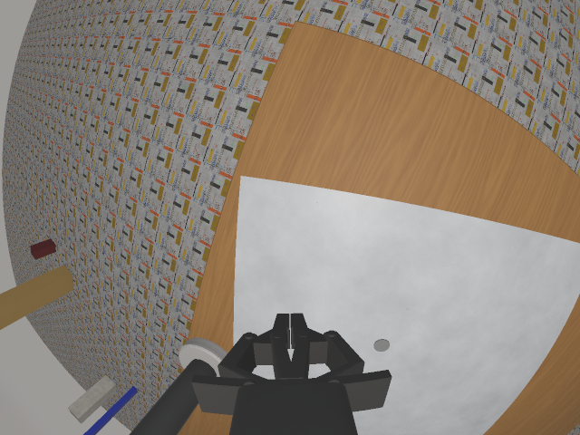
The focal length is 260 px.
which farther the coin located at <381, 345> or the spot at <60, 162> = The spot at <60, 162>
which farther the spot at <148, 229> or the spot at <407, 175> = The spot at <148, 229>
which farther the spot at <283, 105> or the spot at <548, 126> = The spot at <548, 126>
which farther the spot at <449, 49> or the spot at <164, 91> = The spot at <164, 91>
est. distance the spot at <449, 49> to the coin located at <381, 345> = 42.6 inches
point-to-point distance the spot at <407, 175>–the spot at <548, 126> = 46.0 inches
